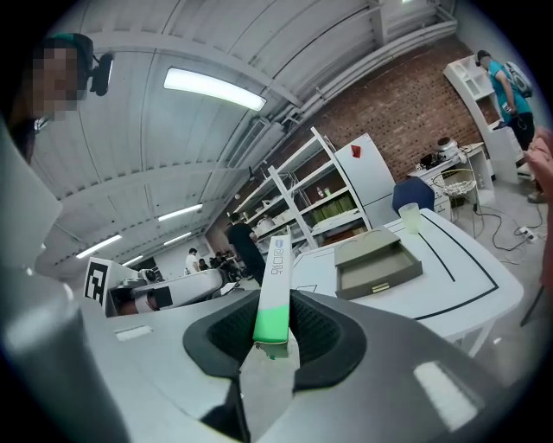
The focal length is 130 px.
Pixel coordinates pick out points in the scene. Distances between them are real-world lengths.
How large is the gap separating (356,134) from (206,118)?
238.2 centimetres

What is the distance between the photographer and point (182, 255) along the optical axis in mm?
4635

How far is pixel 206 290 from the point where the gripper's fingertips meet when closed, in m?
0.07

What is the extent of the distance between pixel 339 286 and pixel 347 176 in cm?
170.8

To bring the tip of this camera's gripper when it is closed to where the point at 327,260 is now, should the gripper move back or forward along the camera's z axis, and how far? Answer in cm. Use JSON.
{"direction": "forward", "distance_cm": 49.5}

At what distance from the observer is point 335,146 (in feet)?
6.63

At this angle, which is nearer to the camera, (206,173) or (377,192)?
(377,192)

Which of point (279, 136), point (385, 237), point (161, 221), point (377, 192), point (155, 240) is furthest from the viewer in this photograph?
point (155, 240)

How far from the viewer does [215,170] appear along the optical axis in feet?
8.32

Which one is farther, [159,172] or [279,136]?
[279,136]

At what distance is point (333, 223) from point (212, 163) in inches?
105.20

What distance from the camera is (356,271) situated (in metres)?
0.39

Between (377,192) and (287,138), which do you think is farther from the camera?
(287,138)

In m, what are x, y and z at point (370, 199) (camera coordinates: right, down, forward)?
(1.255, -0.344, 1.512)

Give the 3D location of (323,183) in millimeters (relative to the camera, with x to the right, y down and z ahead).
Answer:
(913, -798, 2383)

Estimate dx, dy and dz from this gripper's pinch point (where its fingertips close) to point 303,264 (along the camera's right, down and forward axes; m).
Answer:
(0.162, 0.170, 0.610)

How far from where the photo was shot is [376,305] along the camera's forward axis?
23.4 centimetres

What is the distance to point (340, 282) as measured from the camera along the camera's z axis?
0.37 metres

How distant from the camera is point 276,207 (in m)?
3.08

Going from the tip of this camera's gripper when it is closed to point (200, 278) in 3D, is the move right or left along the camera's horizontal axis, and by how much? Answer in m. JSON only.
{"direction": "left", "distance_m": 0.077}

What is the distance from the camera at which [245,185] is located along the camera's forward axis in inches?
147.20

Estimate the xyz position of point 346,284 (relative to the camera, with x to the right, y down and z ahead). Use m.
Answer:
(0.222, 0.186, 0.362)

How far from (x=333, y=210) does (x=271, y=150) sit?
1856mm

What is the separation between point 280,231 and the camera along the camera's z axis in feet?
8.55

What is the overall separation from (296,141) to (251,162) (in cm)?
112.1

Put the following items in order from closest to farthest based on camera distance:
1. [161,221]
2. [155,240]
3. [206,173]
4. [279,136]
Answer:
[279,136] → [206,173] → [161,221] → [155,240]

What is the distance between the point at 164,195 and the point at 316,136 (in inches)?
130.34
